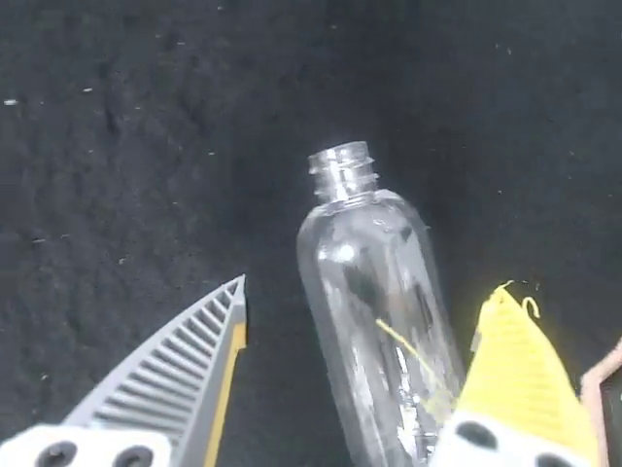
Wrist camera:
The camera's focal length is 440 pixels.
depth to the spot at (461, 311) (m) = 0.170
the spot at (51, 306) camera range (m) = 0.167
depth of the spot at (493, 218) (m) = 0.171
the spot at (600, 245) depth value (m) = 0.172
viewer distance to the spot at (584, 96) (m) = 0.172
spatial distance the spot at (493, 218) to the spot at (511, 281) (m) = 0.025
the spot at (461, 311) → the spot at (349, 57) length (m) = 0.106
